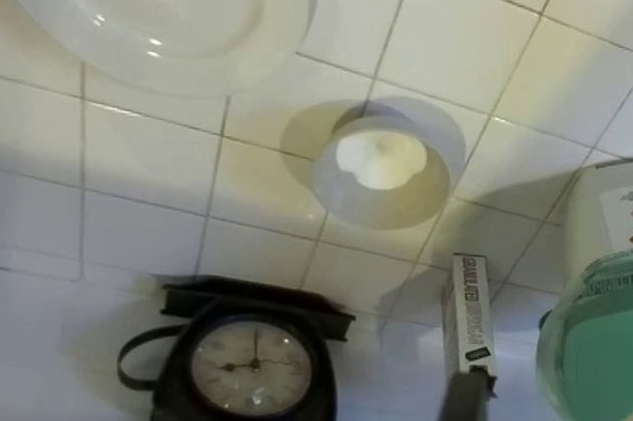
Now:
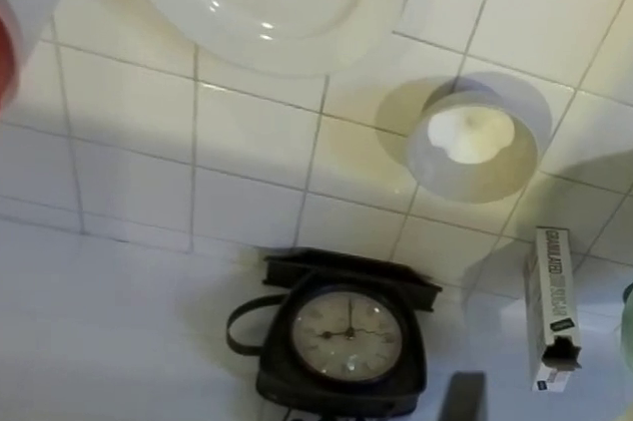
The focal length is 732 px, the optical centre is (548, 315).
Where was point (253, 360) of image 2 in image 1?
[146, 395]
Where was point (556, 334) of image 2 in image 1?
[471, 364]
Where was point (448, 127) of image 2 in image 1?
[357, 152]
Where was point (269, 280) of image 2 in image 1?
[167, 310]
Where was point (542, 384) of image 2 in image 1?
hidden
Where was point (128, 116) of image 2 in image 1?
[6, 135]
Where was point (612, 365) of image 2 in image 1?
[530, 394]
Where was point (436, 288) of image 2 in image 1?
[349, 317]
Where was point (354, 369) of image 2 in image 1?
[260, 403]
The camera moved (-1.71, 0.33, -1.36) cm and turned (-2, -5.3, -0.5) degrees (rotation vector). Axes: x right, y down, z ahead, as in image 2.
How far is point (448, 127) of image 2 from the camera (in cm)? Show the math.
Match in image 1: (357, 152)
Lens distortion: small
Without the rotation = (357, 152) rotated by (2, 5.3, 0.5) degrees = (428, 127)
Parallax in x = 428 - 448 = -20 px
Pixels from centre = 428 - 548 = -120 px
Depth = (focal length · move right - pixels from centre · move ahead) / parallax = (732 · (-1.71) - (-120) · (-1.36)) / (-20) = (-1251.72 - 163.2) / (-20) = -1414.92 / (-20) = 70.7 cm
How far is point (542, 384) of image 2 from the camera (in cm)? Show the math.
Match in image 1: hidden, so can't triangulate
Estimated depth ≈ 79.2 cm
